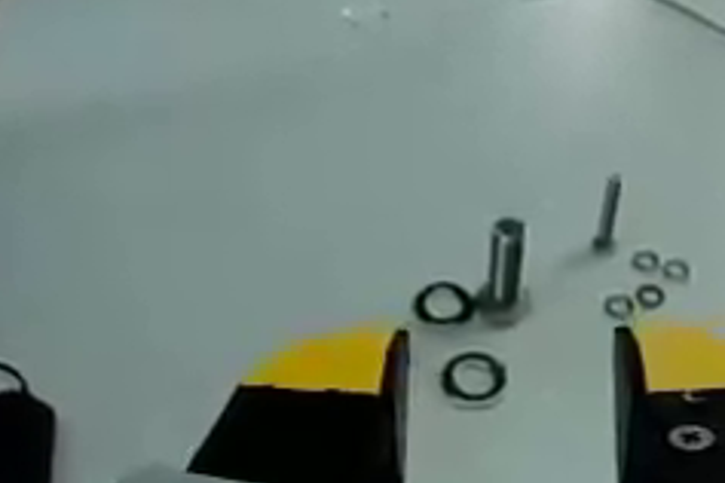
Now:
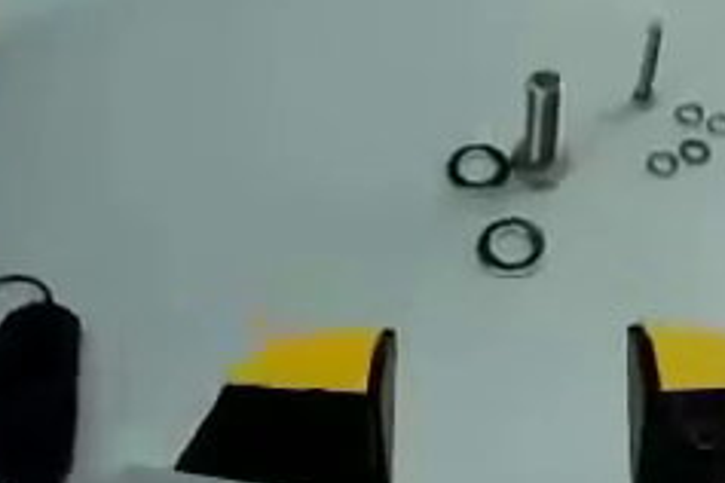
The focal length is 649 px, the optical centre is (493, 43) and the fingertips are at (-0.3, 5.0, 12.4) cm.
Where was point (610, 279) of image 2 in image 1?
[569, 409]
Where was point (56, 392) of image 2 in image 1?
[29, 479]
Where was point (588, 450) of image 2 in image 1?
out of view
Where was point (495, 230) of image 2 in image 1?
[458, 363]
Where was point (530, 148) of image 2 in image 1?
[494, 289]
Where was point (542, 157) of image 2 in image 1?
[505, 298]
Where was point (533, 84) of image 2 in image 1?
[497, 230]
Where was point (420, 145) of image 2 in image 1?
[387, 278]
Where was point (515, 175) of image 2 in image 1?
[478, 314]
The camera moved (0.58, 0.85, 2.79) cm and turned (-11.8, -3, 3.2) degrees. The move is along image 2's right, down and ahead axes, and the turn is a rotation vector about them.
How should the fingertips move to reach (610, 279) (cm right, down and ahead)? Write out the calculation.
Match in image 1: (569, 409)
Lens distortion: too large to triangulate
Depth by eye ≈ 31.4 cm
Right of the camera ≈ 6.0 cm
Down from the camera ≈ 12.2 cm
Offset = (right, down, depth) − fingertips = (6.0, 12.2, 31.4) − (-0.3, 5.0, 12.4) = (6.3, 7.2, 19.0) cm
Between the fingers? no
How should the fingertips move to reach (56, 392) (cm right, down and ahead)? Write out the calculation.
Match in image 1: (29, 479)
Lens distortion: too large to triangulate
Depth by eye ≈ 23.1 cm
Right of the camera ≈ -21.7 cm
Down from the camera ≈ 17.4 cm
Offset = (right, down, depth) − fingertips = (-21.7, 17.4, 23.1) − (-0.3, 5.0, 12.4) = (-21.4, 12.4, 10.7) cm
Between the fingers? no
